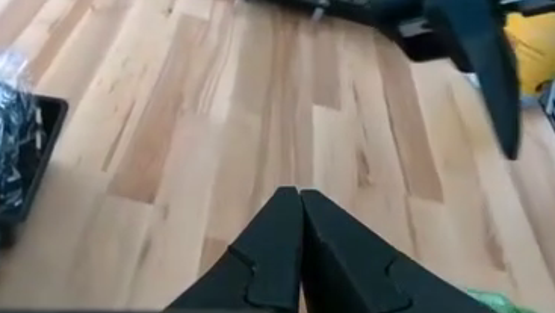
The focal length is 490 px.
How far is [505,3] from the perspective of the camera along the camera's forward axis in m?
0.239

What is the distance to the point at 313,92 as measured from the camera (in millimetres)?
558

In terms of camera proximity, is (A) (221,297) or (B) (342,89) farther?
(B) (342,89)

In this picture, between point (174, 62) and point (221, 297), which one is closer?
point (221, 297)

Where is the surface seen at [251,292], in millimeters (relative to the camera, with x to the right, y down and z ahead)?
(-3, 17, 63)

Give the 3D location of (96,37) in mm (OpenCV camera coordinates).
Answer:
(-199, -131, 522)

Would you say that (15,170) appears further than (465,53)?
Yes

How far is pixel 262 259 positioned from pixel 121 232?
32.1cm

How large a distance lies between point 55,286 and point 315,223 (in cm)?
29.5

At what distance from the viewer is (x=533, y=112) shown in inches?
25.95

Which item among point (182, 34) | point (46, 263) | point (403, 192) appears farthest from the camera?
point (182, 34)

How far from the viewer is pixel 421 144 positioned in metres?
0.546

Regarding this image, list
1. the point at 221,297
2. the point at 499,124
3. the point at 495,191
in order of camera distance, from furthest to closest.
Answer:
the point at 495,191 → the point at 499,124 → the point at 221,297

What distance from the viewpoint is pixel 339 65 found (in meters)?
0.611

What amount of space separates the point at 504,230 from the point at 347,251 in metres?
0.463

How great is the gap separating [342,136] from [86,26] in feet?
1.008

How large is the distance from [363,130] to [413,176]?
0.234ft

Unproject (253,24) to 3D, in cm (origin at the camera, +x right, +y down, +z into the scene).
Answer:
(-3.2, -17.0, 62.6)

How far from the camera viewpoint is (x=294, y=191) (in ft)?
0.347

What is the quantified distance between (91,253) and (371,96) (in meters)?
0.367

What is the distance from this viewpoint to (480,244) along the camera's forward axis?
465 millimetres

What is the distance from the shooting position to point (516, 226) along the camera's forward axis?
49.6cm

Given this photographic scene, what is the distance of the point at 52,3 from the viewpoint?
54.2 cm
